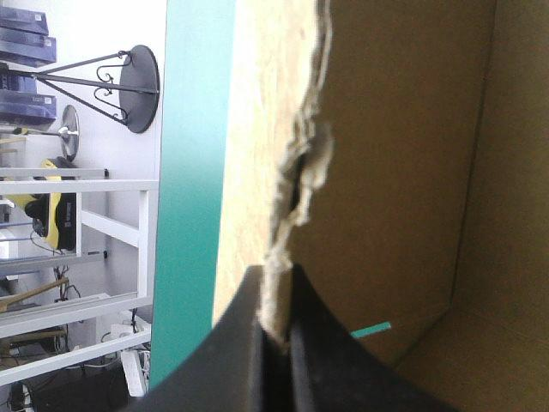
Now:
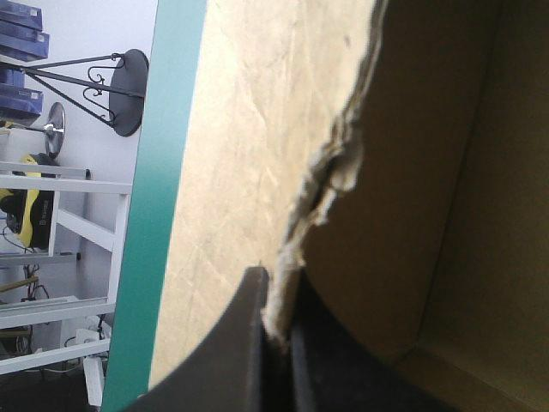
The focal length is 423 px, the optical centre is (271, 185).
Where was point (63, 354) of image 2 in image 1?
[99, 349]
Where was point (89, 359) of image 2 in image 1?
[126, 352]
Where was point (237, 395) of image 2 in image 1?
on the gripper
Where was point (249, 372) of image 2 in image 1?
on the gripper
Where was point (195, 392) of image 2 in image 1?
on the gripper
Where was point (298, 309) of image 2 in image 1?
on the gripper
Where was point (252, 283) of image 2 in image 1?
on the gripper
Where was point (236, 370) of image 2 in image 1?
on the gripper
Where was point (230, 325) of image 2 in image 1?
on the gripper
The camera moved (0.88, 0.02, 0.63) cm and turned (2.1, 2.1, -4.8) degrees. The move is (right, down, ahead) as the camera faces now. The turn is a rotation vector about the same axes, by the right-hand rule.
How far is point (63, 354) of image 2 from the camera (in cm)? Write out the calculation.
Match in image 1: (99, 349)
Lens distortion: small
Corrected for the turn = (99, 349) rotated by (-2.1, -2.1, 4.8) degrees = (64, 354)
Disparity in x = 64 - 63 = 1 px, too small to triangulate
Depth ≈ 274.0 cm
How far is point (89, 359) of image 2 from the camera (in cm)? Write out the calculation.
Match in image 1: (126, 352)
Lens distortion: small
Corrected for the turn = (126, 352) rotated by (-2.1, -2.1, 4.8) degrees = (92, 359)
Disparity in x = 92 - 89 = 3 px, too small to triangulate
Depth ≈ 294.5 cm
